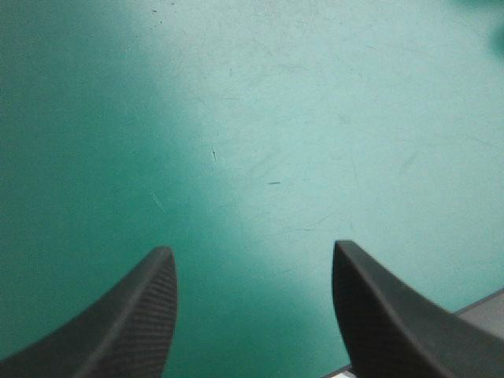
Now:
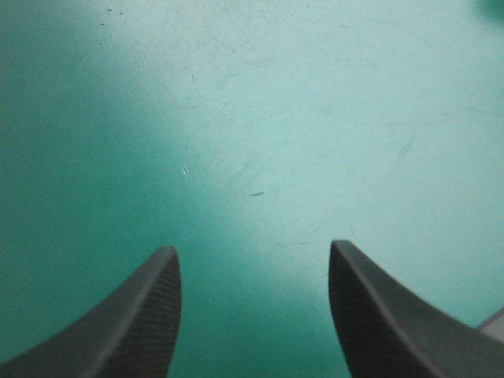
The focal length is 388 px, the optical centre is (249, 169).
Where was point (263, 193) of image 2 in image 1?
[279, 183]
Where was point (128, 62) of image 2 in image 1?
[174, 49]
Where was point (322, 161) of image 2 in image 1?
[334, 162]
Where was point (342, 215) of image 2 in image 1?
[345, 211]
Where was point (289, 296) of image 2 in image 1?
[290, 273]
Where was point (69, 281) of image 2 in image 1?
[102, 234]
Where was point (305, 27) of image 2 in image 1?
[336, 42]
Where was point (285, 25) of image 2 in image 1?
[318, 37]
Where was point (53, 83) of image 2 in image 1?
[105, 58]
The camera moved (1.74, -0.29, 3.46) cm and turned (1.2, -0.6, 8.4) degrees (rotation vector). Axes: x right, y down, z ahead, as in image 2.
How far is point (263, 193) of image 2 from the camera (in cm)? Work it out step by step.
Match in image 1: (279, 183)
Lens distortion: small
With the camera's turn undone = (279, 183) rotated by (-1.2, 0.6, -8.4) degrees = (285, 186)
Parallax in x = 285 − 263 = 22 px
Pixels from centre = 285 − 249 = 36 px
Depth = (focal length × move right − pixels from centre × move ahead) ÷ parallax = (388 × 1.74 − 36 × 3.46) ÷ 22 = (675.12 − 124.56) ÷ 22 = 550.56 ÷ 22 = 25.0 cm
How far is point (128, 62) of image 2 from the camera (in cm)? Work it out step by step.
Match in image 1: (174, 49)
Lens distortion: small
With the camera's turn undone = (174, 49) rotated by (-1.2, 0.6, -8.4) degrees = (163, 70)
Parallax in x = 163 − 128 = 35 px
Pixels from centre = 163 − 249 = -86 px
Depth = (focal length × move right − pixels from centre × move ahead) ÷ parallax = (388 × 1.74 − (-86) × 3.46) ÷ 35 = (675.12 − (-297.56)) ÷ 35 = 972.68 ÷ 35 = 27.8 cm
